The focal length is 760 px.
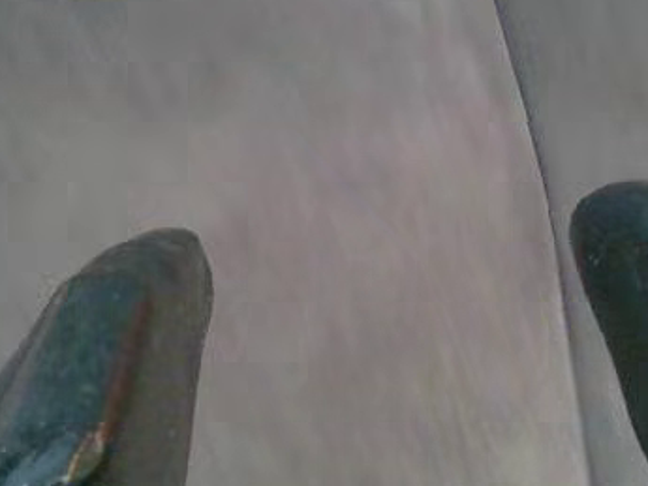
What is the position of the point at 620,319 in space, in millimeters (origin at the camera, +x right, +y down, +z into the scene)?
(34, 9, 87)

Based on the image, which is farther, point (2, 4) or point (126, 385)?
point (2, 4)

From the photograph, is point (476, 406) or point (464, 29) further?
point (464, 29)

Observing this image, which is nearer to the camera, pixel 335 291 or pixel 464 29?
pixel 335 291

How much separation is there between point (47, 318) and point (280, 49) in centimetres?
28.3

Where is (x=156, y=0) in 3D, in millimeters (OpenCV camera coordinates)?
(-75, -108, 337)

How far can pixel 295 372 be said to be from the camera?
29.0 centimetres

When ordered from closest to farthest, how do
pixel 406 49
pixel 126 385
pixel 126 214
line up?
pixel 126 385, pixel 126 214, pixel 406 49

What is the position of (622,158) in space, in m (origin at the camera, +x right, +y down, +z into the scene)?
(0.140, -0.040, 0.357)

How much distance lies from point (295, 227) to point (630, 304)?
22.5 centimetres

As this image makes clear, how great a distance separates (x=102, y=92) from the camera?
12.26 inches

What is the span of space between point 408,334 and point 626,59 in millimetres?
188

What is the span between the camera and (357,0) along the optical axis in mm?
362

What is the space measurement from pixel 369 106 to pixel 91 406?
0.288m

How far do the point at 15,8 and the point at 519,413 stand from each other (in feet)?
0.903

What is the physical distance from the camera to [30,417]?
60 millimetres

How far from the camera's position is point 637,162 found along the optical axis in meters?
0.357

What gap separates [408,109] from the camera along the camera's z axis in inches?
13.41

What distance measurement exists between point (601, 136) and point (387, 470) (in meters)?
0.188

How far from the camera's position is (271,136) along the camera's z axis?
0.317 meters

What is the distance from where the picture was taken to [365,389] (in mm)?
296

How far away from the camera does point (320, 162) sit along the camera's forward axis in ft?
1.042

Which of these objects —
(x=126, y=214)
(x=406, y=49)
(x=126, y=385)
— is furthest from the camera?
(x=406, y=49)
